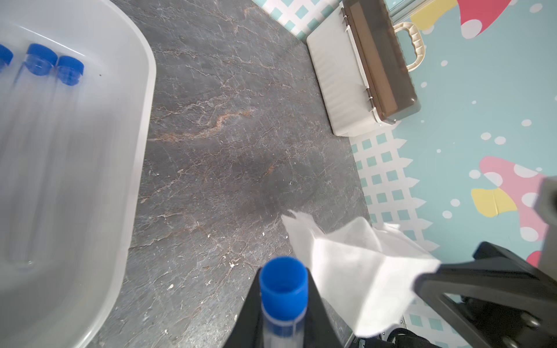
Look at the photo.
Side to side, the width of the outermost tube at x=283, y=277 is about 1.6 cm.
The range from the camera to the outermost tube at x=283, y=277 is 6.8 cm.
